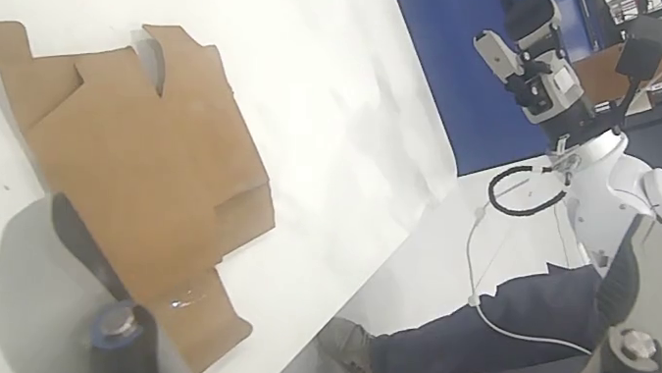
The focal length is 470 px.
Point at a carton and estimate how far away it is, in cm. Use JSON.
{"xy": [140, 160], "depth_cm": 28.8}
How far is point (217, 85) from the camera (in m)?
0.356
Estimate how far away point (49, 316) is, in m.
0.076
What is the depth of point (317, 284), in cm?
42.2
